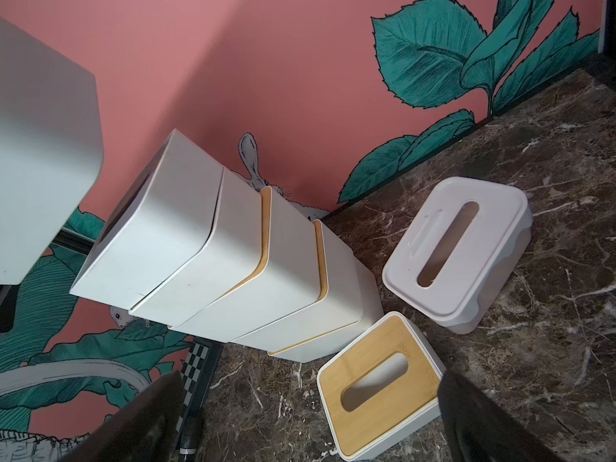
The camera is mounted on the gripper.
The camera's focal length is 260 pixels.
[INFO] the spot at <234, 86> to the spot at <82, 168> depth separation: 299 mm
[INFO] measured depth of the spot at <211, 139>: 556 mm
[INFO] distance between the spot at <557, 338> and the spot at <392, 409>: 215 mm
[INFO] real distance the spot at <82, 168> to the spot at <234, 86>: 363 mm
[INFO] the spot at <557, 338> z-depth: 307 mm
